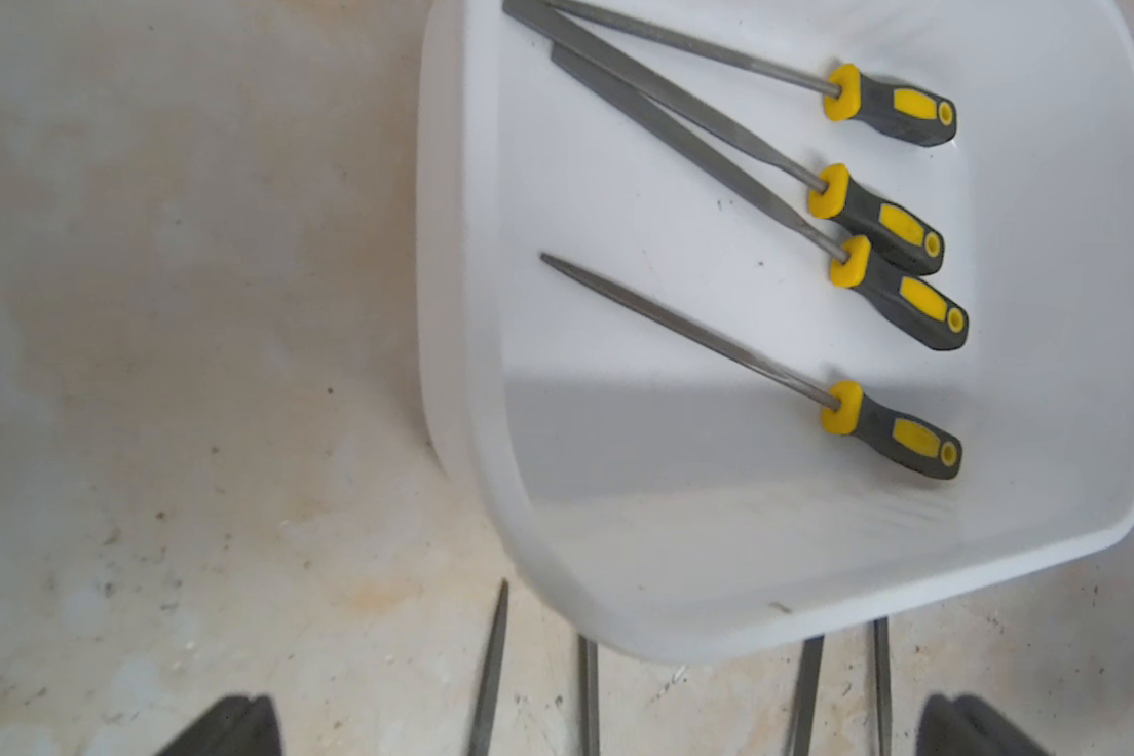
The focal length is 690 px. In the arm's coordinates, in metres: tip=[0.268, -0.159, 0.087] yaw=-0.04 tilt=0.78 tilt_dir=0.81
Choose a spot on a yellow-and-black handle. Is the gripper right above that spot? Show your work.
Yellow-and-black handle: pixel (894, 106)
Spot straight below the gripper: (390, 570)
Error right in the picture ≈ 0.161 m
Error up in the picture ≈ 0.125 m
Picture right, in the arm's axes = (cos(yaw), sin(yaw)) = (cos(-0.04), sin(-0.04)) = (0.999, -0.040)
Picture up, in the arm's axes = (-sin(yaw), cos(yaw)) = (0.040, 0.999)
Move = error right × picture right + error up × picture up = 0.161 × (0.999, -0.040) + 0.125 × (0.040, 0.999) = (0.166, 0.118) m
New position = tip + move = (0.268, -0.159) + (0.166, 0.118) = (0.434, -0.041) m
Length of the move = √(0.166² + 0.118²) = 0.204 m
Lined up (within 0.02 m)? 0.204 ≥ 0.02, so no
